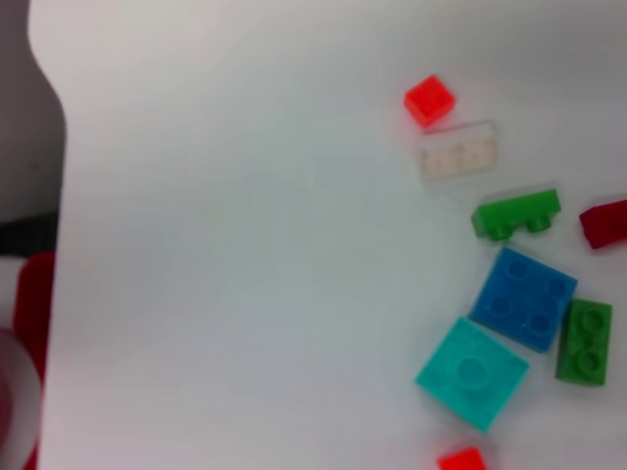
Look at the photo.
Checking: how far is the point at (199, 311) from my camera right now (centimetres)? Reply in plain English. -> The point at (199, 311) is at a depth of 24.8 centimetres.
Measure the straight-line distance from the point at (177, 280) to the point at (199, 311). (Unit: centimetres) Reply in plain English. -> A string stretched from the point at (177, 280) to the point at (199, 311) would measure 1.7 centimetres.
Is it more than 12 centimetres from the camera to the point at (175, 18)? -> yes
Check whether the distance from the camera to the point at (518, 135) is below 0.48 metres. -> yes
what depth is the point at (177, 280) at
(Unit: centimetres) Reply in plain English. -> Measured from the camera, the point at (177, 280) is 25.2 centimetres away.
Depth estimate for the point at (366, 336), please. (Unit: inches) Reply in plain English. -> The distance from the camera to the point at (366, 336) is 9.5 inches.
